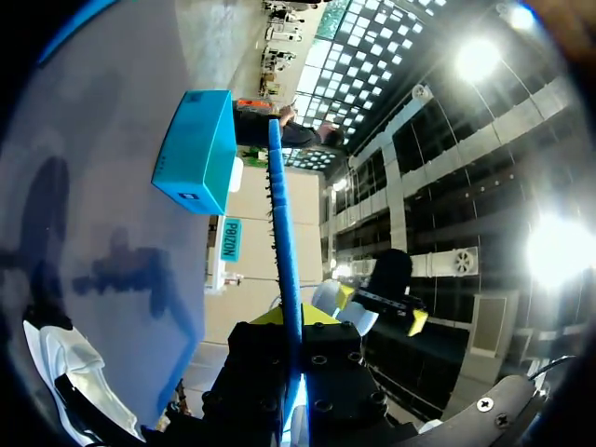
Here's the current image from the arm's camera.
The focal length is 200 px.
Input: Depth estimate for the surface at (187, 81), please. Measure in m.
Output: 0.388 m
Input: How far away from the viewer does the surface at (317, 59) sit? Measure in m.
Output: 3.957 m
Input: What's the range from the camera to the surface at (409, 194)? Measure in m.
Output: 4.106 m
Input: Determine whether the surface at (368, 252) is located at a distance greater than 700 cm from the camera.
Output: Nope
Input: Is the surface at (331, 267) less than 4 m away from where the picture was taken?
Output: Nope
